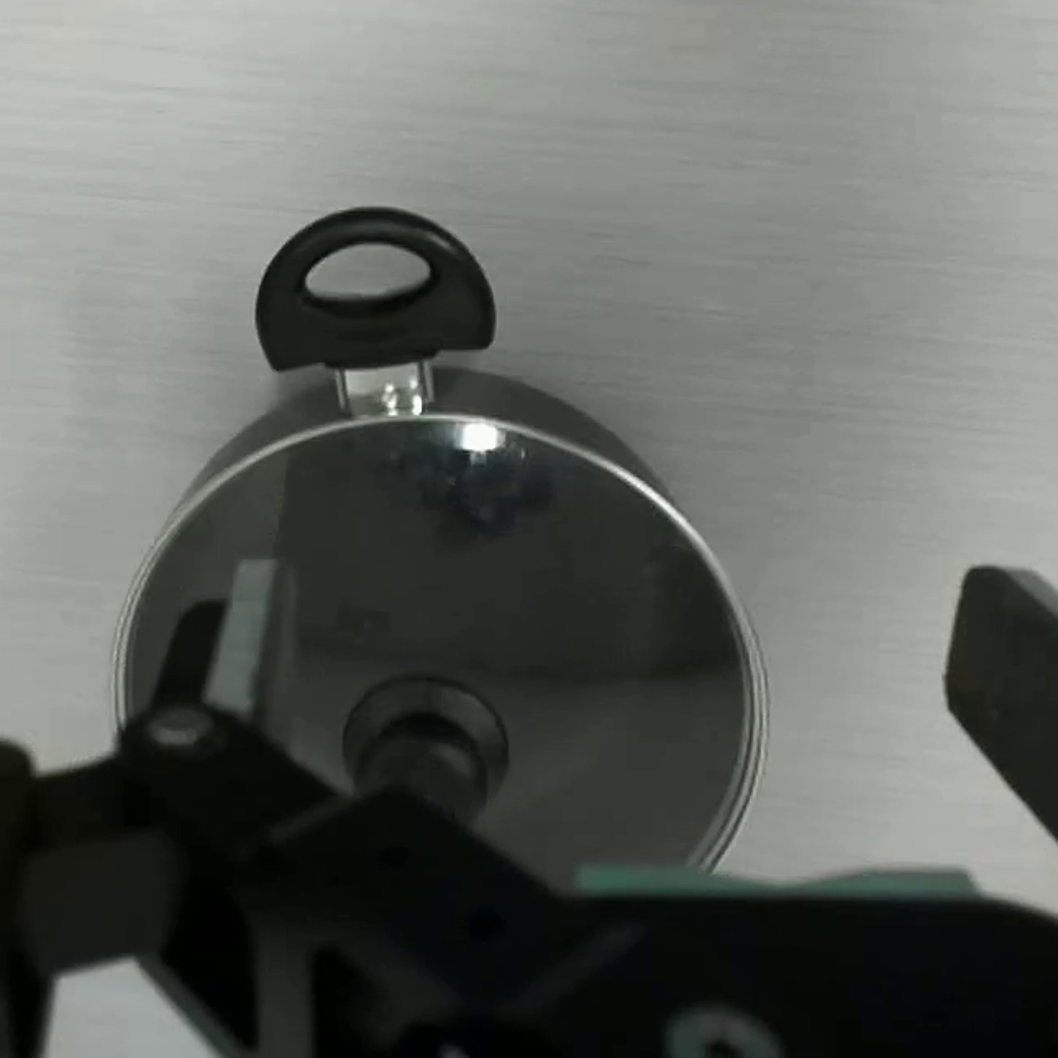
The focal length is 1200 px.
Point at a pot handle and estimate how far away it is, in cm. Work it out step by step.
Location: (386, 330)
Opposite edges: (256, 301), (482, 272)
Size in the image = sqrt((482 - 256)**2 + (301 - 272)**2) = 228 px
Real size ~ 7.8 cm
Distance from the camera = focal length * real size / size in the image = 1200 * 7.8 / 228 = 41.1 cm
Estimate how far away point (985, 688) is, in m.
0.154
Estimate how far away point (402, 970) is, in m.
0.083
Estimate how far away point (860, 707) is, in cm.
57.0
